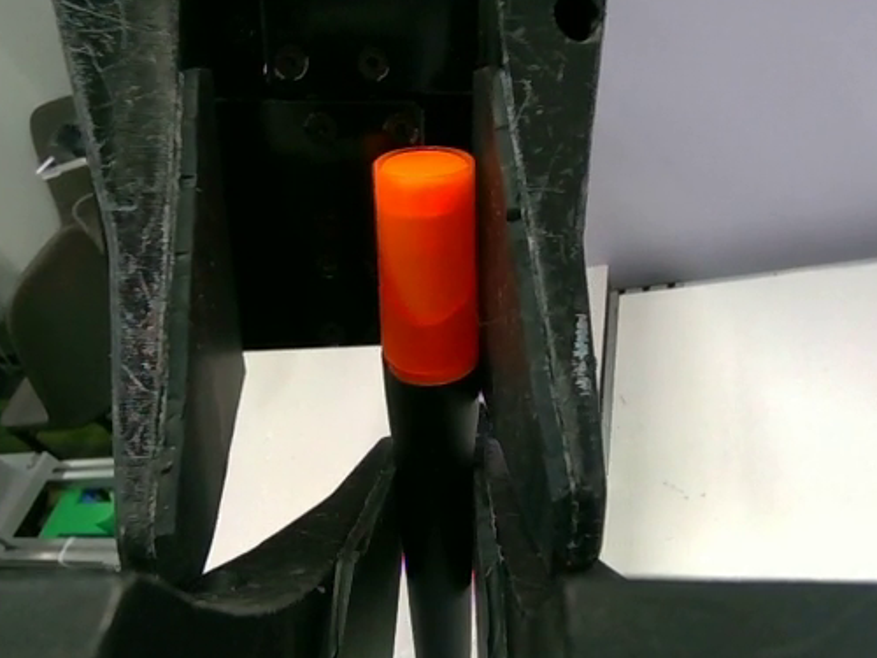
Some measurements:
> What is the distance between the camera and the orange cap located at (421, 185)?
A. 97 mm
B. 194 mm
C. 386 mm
A. 97 mm
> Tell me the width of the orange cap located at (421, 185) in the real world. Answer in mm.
15 mm
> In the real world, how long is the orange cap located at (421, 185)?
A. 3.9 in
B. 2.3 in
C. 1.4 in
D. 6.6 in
C. 1.4 in
